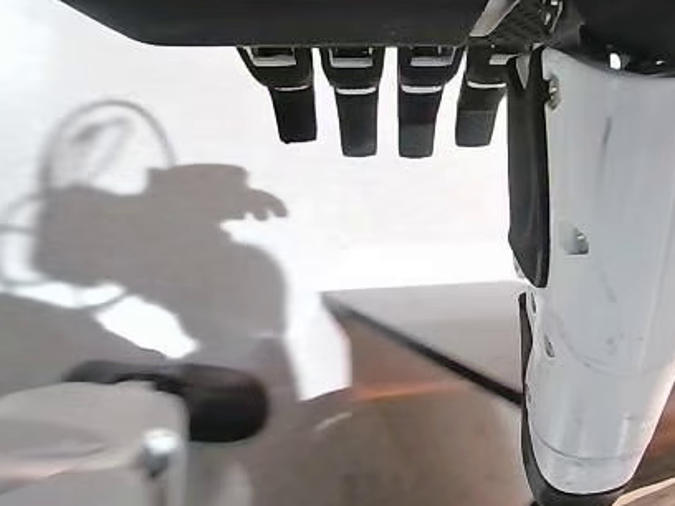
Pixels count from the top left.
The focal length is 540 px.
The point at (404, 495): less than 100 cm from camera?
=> Yes
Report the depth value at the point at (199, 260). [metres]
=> 0.554 m
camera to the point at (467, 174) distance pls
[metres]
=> 0.642 m
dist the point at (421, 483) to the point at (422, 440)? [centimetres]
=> 4.3 cm
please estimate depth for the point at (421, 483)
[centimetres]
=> 60.8 cm
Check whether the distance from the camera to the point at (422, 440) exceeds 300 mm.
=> Yes
